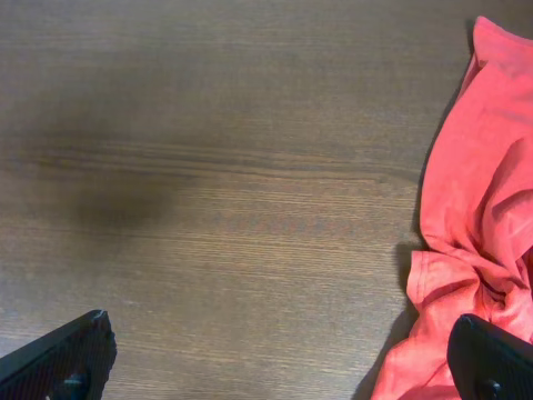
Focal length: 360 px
- finger-to-cloth @ x=530, y=265 gap: 318 millimetres
